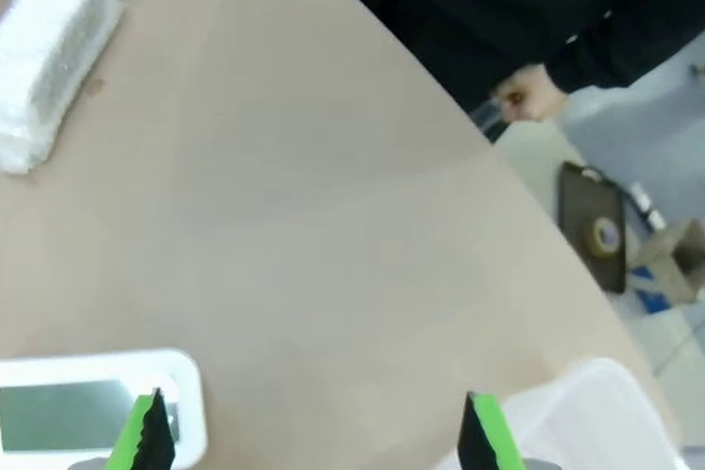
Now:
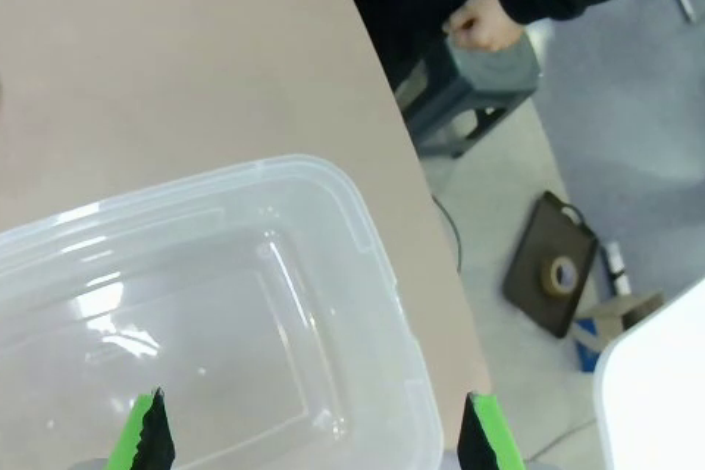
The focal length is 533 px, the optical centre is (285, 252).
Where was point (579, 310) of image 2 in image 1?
[628, 260]
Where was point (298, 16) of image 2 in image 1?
[446, 172]
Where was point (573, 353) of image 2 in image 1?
[636, 301]
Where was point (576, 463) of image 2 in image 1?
[670, 396]
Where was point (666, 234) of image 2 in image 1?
[673, 153]
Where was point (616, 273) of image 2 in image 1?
[646, 212]
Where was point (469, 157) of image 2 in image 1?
hidden
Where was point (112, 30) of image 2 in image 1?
[285, 260]
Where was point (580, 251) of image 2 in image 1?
[612, 206]
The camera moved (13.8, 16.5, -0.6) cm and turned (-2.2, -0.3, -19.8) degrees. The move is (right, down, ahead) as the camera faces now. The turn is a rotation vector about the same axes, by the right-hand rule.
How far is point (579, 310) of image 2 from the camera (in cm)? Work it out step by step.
Same point in image 1: (628, 260)
Lens distortion: too large to triangulate
Depth ≈ 151.3 cm
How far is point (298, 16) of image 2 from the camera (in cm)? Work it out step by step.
Same point in image 1: (446, 172)
Lens distortion: too large to triangulate
Depth ≈ 41.6 cm
